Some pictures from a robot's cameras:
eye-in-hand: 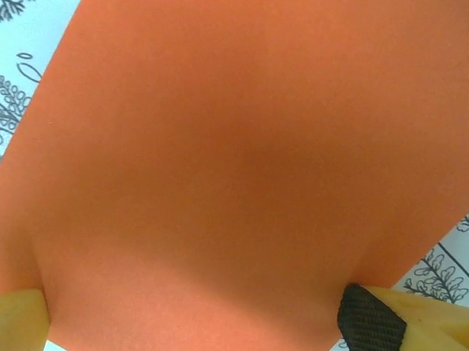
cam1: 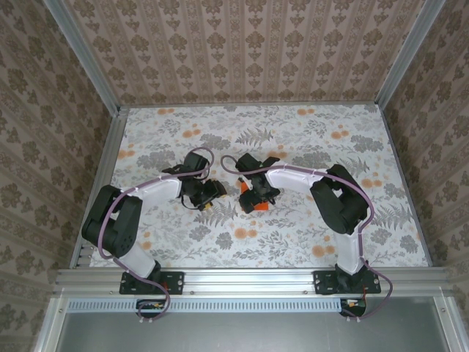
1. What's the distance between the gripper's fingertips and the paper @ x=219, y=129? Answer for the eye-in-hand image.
approximately 0.046 meters
